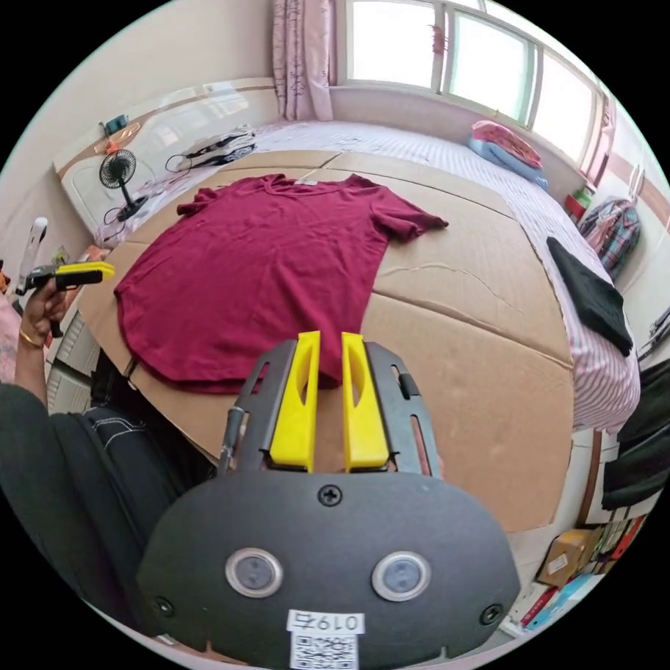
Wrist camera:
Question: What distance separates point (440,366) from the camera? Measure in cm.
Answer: 22.4 centimeters

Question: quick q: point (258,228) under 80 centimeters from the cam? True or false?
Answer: true

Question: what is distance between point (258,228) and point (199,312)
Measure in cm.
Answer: 20.7 centimeters

